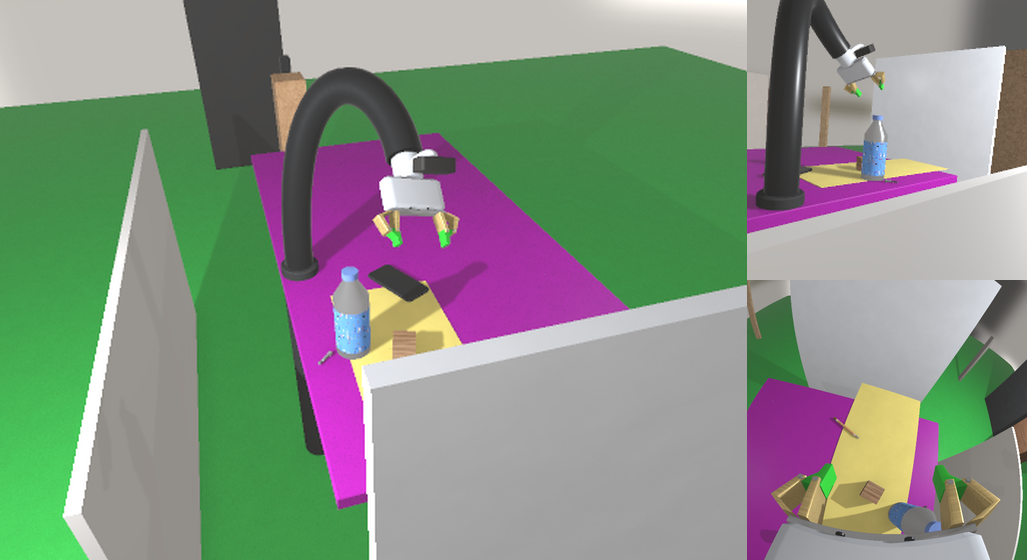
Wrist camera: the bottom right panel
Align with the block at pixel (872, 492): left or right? left
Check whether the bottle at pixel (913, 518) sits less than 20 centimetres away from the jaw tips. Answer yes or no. yes
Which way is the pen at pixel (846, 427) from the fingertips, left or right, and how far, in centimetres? left by 12.8 centimetres
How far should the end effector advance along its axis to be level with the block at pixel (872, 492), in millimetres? 121 millimetres
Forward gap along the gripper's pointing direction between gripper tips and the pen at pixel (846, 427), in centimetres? 25.9 centimetres
